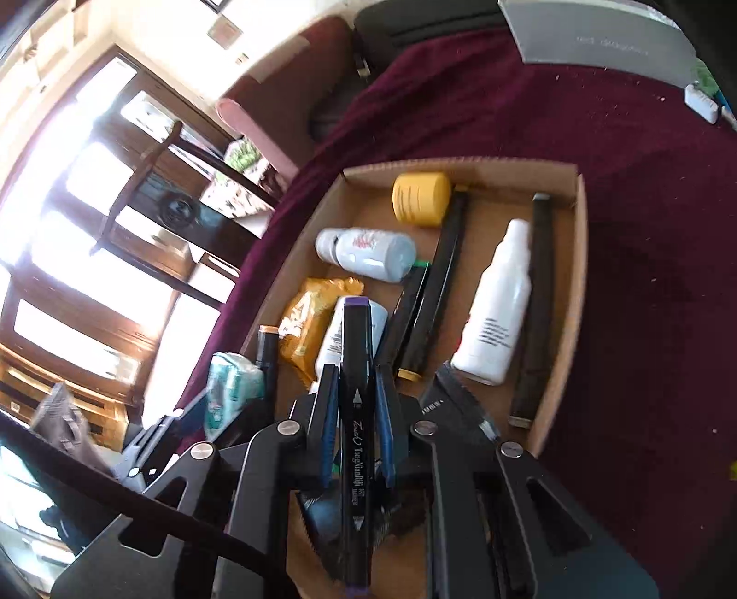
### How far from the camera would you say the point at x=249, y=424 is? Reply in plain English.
Looking through the camera, the point at x=249, y=424 is about 15 centimetres away.

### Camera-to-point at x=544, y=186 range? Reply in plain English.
In camera coordinates, the point at x=544, y=186 has a depth of 14 centimetres.

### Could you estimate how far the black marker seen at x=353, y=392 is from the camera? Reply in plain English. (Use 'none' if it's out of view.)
The depth at the black marker seen at x=353, y=392 is 11 centimetres.

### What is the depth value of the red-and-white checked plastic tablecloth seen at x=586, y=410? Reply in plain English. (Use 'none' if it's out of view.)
none

